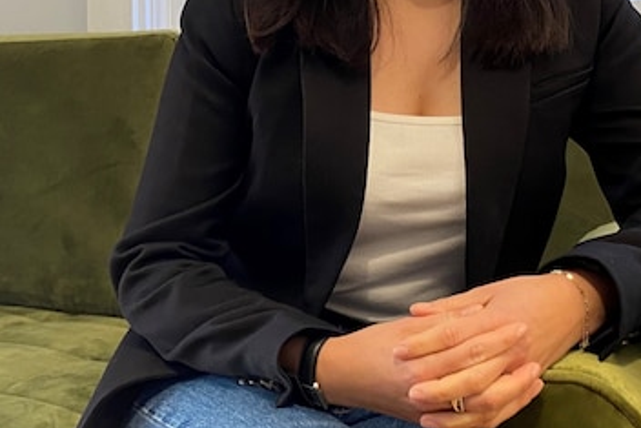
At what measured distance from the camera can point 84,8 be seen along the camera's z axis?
2349mm

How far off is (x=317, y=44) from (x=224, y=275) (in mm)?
244

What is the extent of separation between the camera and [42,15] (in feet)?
7.84

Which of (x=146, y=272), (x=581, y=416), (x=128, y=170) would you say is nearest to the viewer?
(x=581, y=416)

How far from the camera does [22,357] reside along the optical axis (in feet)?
5.03

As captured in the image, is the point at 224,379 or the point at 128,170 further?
the point at 128,170

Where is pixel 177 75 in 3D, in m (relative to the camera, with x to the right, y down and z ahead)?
(-0.15, -0.14, 1.16)

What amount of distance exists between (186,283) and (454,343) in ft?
0.89

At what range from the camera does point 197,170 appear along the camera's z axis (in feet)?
3.70

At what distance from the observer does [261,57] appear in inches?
44.6

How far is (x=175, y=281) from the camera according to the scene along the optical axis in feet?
3.50

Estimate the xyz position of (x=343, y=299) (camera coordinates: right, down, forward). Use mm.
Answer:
(22, 86, 1175)

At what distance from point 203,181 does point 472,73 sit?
29 centimetres

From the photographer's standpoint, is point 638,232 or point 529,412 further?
point 638,232

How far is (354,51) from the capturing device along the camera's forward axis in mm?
1133

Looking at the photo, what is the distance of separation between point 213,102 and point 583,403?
46 centimetres

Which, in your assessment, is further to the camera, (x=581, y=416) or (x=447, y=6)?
(x=447, y=6)

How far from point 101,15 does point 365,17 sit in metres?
1.25

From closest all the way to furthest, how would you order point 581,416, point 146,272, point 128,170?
1. point 581,416
2. point 146,272
3. point 128,170

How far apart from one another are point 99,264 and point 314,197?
2.61 feet

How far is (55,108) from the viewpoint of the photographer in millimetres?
1874

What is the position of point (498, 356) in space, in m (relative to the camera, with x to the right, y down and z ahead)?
(0.14, 0.11, 0.91)

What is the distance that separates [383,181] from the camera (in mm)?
1133
